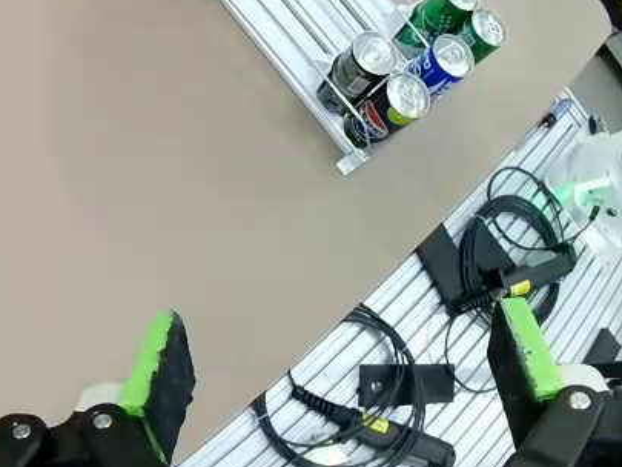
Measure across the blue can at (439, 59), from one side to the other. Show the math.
Real size ≈ 4.6 cm
Opposite edges: (429, 48), (457, 81)
Size in the image = √((457 - 429)² + (81 - 48)²) = 43 px
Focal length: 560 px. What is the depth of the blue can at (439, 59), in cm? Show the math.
Distance = focal length · real size / size in the image = 560 · 4.6 / 43 = 59.9 cm
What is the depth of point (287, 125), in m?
0.650
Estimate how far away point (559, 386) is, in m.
0.094
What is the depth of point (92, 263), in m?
0.531
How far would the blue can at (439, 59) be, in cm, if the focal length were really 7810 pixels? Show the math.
Distance = focal length · real size / size in the image = 7810 · 4.6 / 43 = 835.5 cm
